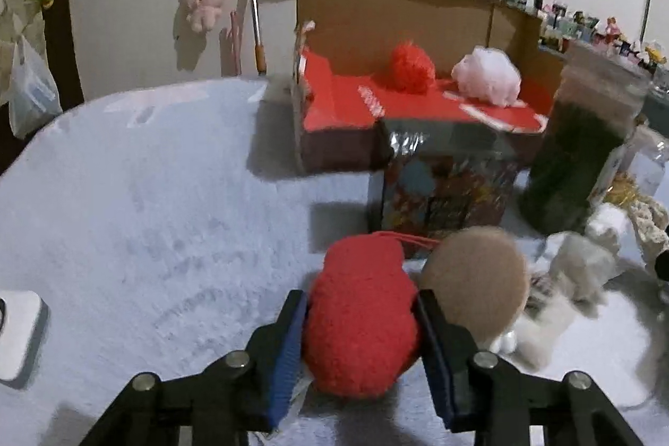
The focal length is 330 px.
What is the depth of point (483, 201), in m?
0.156
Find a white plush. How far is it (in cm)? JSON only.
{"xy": [487, 76], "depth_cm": 36.3}
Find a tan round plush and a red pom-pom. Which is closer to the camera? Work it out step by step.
Tan round plush: pixel (475, 273), depth: about 12.9 cm
Red pom-pom: pixel (360, 330), depth: about 9.5 cm
Comparison: 9.5 < 12.9
Answer: red pom-pom
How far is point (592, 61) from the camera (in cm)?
12.9
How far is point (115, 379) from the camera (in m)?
0.101
